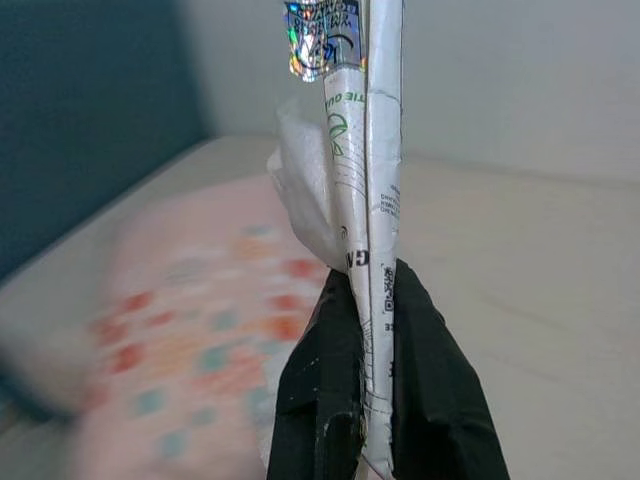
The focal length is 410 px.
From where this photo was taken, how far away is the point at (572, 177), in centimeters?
93.2cm
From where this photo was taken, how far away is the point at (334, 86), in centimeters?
9.8cm
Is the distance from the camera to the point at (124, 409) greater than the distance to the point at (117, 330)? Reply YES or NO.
NO
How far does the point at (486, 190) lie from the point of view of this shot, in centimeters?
91.0cm
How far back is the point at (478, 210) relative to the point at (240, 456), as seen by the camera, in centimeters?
49.2cm
